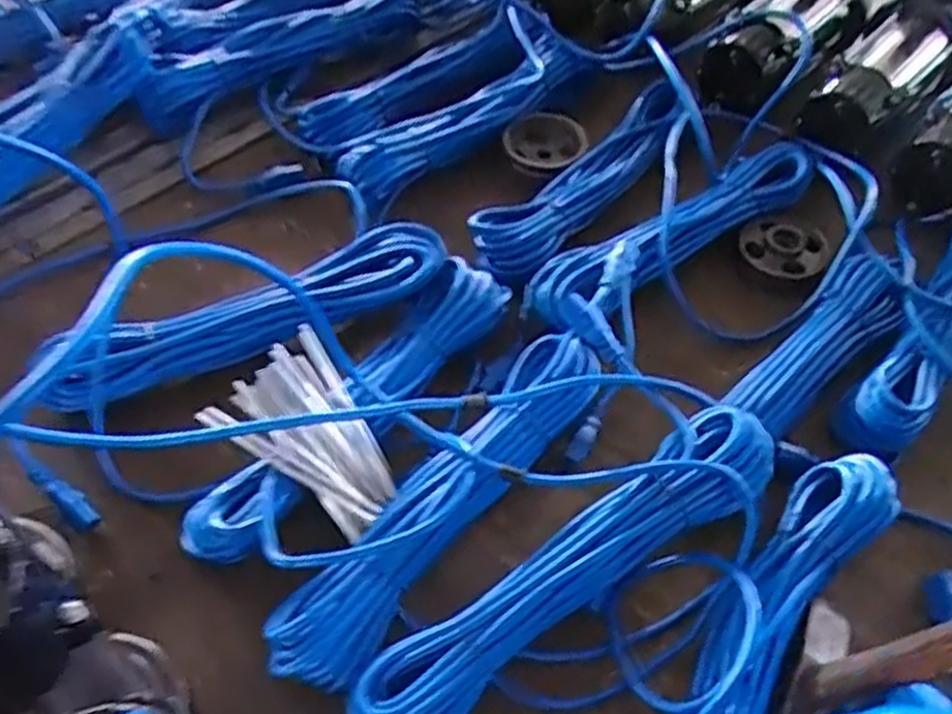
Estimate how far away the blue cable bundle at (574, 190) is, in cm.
84.6
